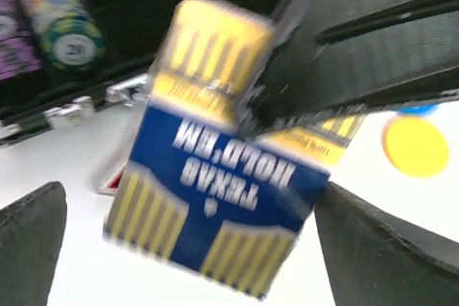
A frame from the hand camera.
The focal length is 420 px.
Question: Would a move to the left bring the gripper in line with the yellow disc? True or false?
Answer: false

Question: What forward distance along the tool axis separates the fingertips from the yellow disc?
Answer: The yellow disc is 118 millimetres ahead.

